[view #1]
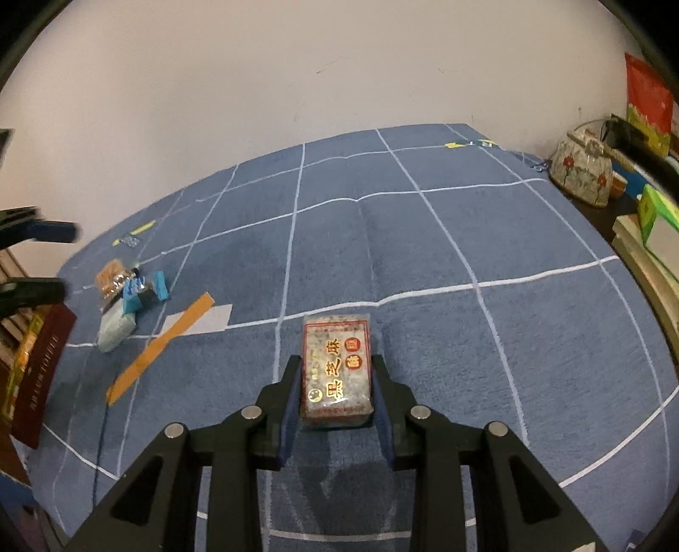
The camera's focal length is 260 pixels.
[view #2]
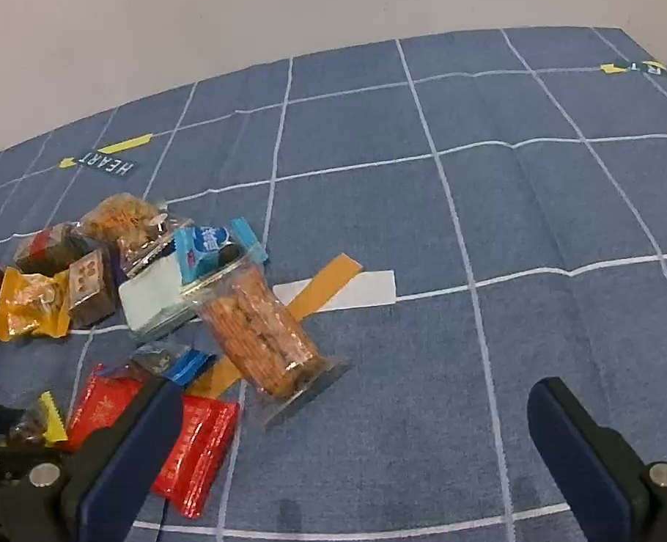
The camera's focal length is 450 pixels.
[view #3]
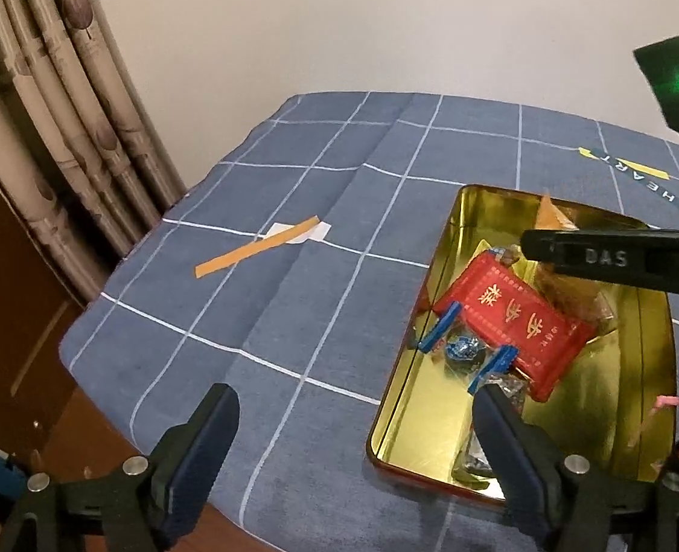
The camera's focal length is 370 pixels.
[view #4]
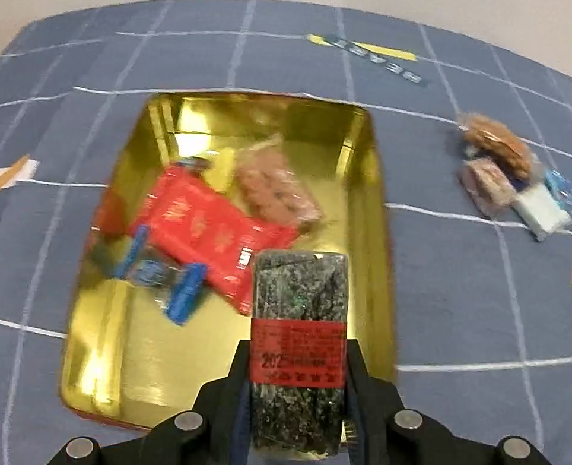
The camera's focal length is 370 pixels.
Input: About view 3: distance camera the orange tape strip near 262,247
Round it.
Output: Looks like 36 cm.
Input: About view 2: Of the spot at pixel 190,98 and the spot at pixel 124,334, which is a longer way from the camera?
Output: The spot at pixel 190,98 is further away.
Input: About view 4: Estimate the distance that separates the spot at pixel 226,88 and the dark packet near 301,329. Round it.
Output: I get 31 cm.
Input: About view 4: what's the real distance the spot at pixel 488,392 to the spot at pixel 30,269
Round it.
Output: Looks like 35 cm.
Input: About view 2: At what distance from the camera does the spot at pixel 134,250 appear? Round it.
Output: The spot at pixel 134,250 sits about 28 cm away.
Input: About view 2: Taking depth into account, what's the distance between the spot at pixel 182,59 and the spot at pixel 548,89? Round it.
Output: Around 42 cm, point to point.
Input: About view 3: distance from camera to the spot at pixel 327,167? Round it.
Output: I'd estimate 44 cm.
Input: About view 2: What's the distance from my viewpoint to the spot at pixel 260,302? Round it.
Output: 24 cm, roughly.
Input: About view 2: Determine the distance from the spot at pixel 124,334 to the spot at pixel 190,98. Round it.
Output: Close to 33 cm.
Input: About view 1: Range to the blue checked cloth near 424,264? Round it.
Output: Around 17 cm.
